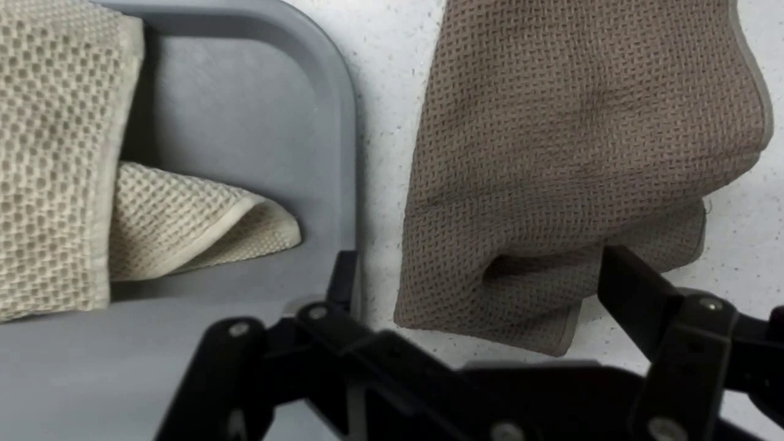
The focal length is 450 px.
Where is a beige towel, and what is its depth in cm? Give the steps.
Position in the image: (597, 109)
Endpoints: (417, 143), (717, 188)
Span in pixels = √((717 - 417)² + (188 - 143)²) = 303 px
Real span ≈ 16.1 cm
Distance from the camera = focal length × real span / span in pixels = 450 × 16.1 / 303 = 23.9 cm
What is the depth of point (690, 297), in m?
0.115
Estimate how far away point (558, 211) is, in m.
0.238
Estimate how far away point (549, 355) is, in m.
0.300
